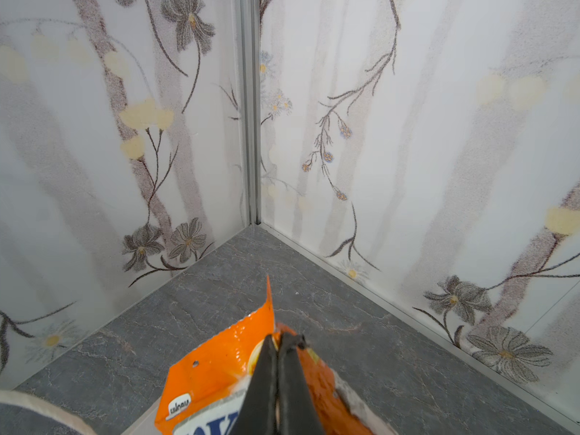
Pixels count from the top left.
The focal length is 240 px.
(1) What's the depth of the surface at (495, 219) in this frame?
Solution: 38.6 cm or so.
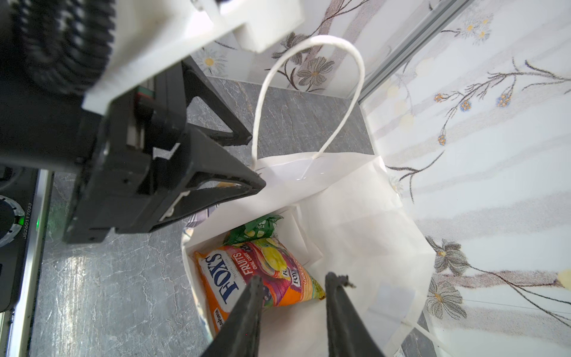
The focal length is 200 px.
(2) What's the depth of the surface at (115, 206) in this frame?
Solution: 8.3 cm or so.
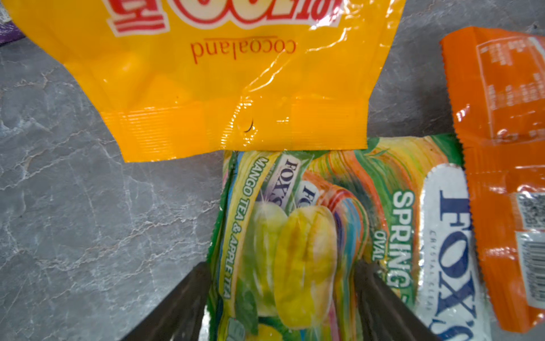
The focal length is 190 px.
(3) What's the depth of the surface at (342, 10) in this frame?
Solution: 7.5 cm or so.
